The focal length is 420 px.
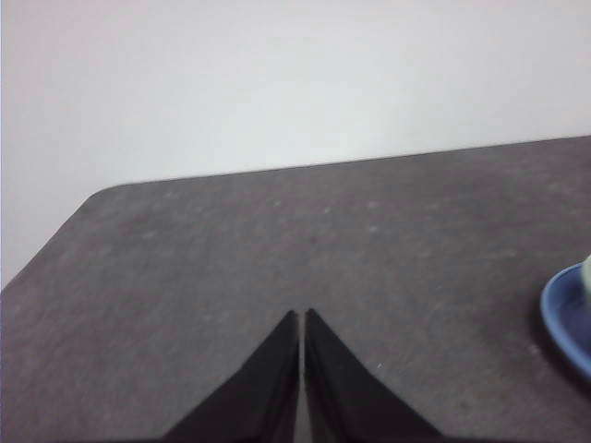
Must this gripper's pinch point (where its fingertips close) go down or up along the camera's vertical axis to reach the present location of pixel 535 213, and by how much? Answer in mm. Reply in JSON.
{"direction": "up", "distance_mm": 40}

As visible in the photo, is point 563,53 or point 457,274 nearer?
point 457,274

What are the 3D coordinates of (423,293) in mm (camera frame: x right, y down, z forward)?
(114, 67, 396)

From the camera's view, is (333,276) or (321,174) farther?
(321,174)

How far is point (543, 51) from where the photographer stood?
0.691m

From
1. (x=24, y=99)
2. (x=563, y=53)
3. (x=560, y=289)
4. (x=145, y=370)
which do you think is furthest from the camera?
(x=563, y=53)

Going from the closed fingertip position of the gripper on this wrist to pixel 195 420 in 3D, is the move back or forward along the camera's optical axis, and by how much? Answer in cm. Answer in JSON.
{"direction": "back", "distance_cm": 5.1}

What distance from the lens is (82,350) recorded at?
35.9 centimetres

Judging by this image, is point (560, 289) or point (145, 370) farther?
point (560, 289)

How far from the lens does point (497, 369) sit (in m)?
0.310

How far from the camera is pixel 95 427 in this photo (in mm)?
288

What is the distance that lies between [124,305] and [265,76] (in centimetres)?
41.6

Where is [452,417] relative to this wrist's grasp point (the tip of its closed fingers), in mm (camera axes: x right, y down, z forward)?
(98, 99, 153)

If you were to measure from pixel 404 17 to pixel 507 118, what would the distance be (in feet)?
0.850

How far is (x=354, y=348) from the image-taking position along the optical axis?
33.9 centimetres

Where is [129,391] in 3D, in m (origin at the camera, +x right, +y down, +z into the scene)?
(-0.129, 0.127, 0.315)

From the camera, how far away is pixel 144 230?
0.558 metres

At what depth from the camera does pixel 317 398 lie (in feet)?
0.317

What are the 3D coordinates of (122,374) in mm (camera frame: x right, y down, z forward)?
(-141, 120, 331)

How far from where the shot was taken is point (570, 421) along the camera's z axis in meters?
0.267

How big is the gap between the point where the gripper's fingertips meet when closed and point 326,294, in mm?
284

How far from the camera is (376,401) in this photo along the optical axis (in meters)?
0.076

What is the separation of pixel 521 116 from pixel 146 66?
0.630 metres

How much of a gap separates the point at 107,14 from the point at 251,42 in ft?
0.680

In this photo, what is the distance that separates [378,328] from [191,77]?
1.614 feet

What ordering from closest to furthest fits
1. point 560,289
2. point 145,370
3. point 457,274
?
point 145,370
point 560,289
point 457,274

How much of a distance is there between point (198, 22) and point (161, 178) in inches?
10.02
